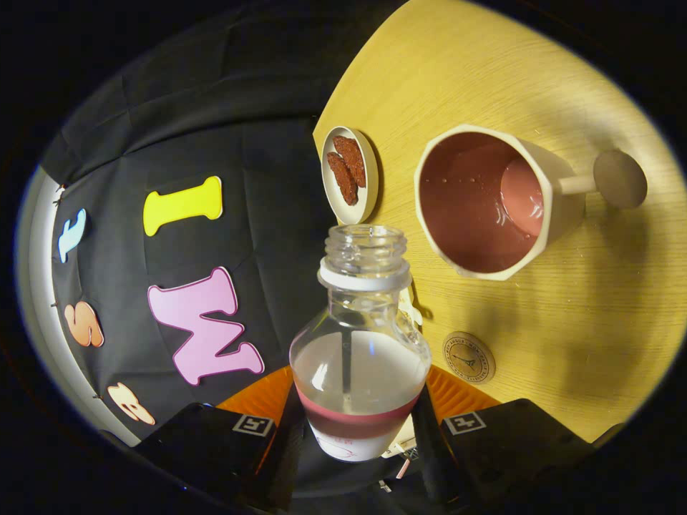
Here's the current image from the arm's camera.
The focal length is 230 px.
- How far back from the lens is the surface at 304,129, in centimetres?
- about 75.6 centimetres
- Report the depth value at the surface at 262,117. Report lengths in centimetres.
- about 70.7 centimetres
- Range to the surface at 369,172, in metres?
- about 0.348 metres
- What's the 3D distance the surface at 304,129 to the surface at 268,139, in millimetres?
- about 145 millimetres
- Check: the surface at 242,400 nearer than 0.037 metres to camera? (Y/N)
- N
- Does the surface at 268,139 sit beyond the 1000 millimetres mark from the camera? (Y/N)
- N
